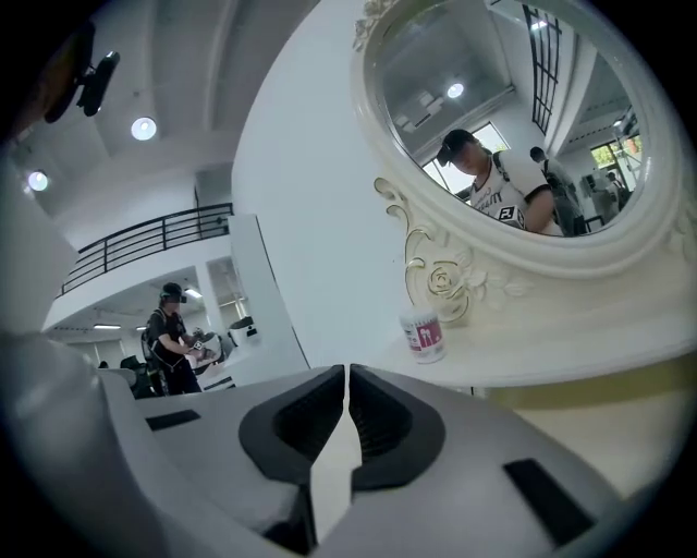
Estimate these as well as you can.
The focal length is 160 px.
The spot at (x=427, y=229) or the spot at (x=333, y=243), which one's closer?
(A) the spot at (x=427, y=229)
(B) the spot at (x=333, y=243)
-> A
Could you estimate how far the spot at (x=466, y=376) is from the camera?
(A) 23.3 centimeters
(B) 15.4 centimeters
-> B
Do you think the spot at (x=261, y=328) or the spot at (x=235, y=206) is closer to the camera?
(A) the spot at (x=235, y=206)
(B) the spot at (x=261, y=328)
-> B
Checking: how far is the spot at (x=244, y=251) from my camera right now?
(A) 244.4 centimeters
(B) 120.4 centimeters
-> B
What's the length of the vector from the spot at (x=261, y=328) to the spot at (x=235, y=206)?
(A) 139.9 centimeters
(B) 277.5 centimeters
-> B
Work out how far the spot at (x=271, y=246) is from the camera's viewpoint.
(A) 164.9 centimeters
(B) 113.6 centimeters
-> B
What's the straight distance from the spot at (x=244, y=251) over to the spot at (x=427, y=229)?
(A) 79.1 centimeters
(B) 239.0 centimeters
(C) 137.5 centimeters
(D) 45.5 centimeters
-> C
